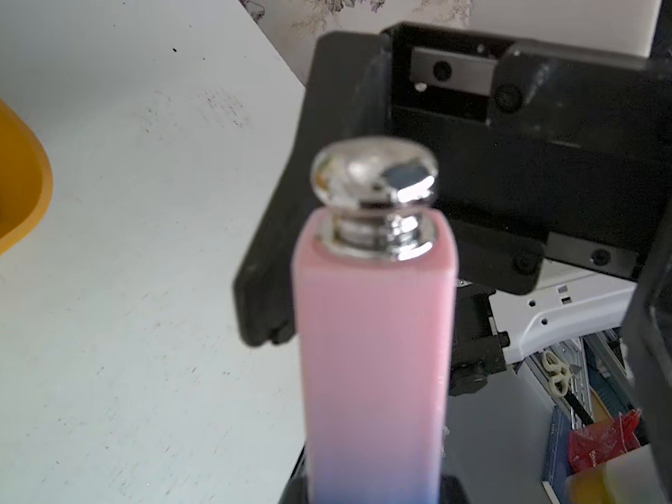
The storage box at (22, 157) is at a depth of 11.7 inches.
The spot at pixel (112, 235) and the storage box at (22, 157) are 3.6 inches apart.
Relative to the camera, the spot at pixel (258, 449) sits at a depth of 15.4 inches.
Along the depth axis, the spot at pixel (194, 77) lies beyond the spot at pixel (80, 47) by 3.4 inches.
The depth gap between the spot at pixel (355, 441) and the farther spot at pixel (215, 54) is 19.4 inches.
